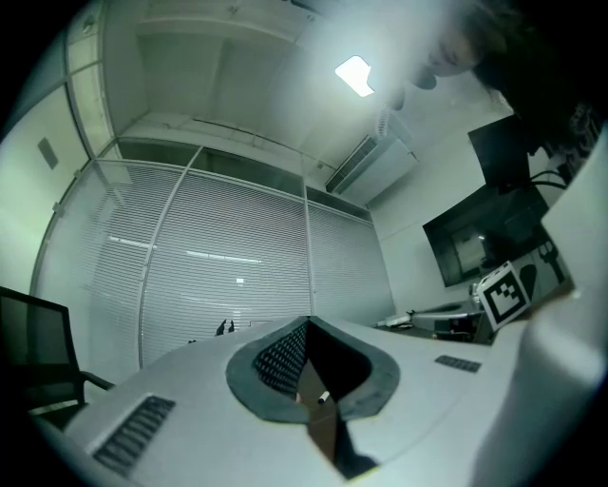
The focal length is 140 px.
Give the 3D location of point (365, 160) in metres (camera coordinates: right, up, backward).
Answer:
(0.729, 1.055, -1.577)

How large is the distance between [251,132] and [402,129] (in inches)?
89.06

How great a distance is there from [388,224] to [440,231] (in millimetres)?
901

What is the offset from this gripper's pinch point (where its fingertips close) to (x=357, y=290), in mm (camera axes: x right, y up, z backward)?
(560, -467, -1410)

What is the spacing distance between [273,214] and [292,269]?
0.574m

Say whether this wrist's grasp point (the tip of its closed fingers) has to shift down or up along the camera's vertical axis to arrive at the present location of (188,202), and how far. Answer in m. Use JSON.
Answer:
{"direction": "up", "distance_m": 0.413}

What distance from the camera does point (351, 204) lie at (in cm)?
222.0

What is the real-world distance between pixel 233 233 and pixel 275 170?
1041mm

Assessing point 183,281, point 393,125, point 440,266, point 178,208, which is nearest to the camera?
point 183,281

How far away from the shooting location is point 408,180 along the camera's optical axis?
1854 mm

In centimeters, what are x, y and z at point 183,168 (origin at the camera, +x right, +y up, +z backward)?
(-120.1, 73.7, -104.7)

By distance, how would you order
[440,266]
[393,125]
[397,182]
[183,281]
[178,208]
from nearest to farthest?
1. [183,281]
2. [178,208]
3. [440,266]
4. [393,125]
5. [397,182]

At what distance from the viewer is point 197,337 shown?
0.691 meters

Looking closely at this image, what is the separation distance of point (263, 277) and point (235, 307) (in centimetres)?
31.3

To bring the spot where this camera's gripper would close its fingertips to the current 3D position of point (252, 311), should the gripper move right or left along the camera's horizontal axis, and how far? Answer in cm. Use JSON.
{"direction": "left", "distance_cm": 40.5}

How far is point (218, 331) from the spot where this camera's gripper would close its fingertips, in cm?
93.1

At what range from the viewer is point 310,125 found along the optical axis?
69.21 inches

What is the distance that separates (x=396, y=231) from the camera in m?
1.925

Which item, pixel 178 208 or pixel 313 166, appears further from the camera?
pixel 313 166

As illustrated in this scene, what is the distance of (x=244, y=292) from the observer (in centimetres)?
97.4

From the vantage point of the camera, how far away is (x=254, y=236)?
3.911 feet

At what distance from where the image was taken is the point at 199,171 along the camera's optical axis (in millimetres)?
1116

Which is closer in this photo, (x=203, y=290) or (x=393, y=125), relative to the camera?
(x=203, y=290)

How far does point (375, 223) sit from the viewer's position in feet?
7.479

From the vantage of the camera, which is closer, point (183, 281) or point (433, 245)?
point (183, 281)

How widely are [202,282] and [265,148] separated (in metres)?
1.840

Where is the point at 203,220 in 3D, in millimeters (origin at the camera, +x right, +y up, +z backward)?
(-841, 197, -1014)
